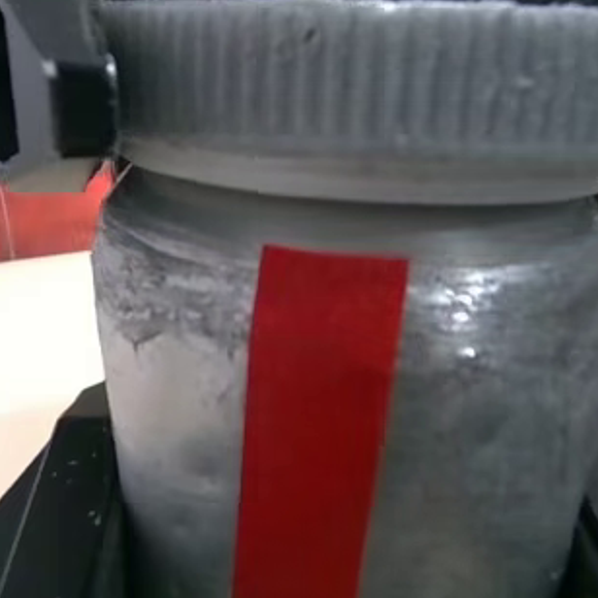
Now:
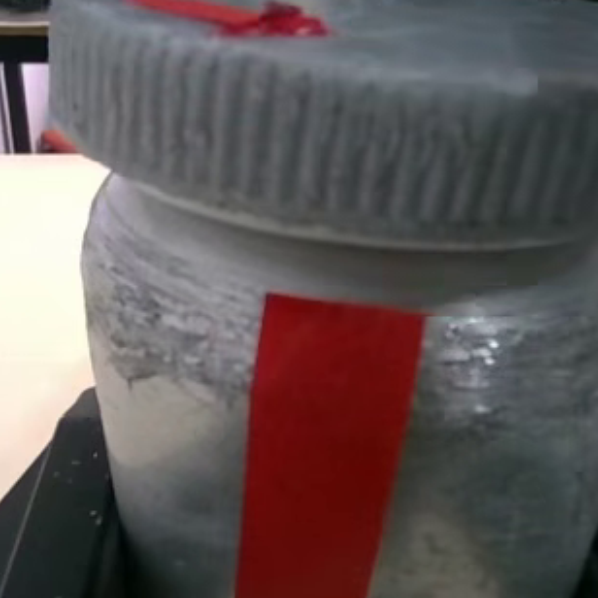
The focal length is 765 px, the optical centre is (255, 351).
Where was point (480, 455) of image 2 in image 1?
moved
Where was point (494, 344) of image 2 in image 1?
moved
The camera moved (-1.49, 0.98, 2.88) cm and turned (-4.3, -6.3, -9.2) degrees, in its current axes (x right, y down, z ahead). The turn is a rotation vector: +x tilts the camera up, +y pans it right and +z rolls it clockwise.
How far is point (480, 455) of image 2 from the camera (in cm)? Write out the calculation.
Match in image 1: it moved, so can't triangulate
Depth by eye ≈ 5.5 cm
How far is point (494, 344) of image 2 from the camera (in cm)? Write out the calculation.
Match in image 1: it moved, so can't triangulate
Depth by eye ≈ 5.3 cm
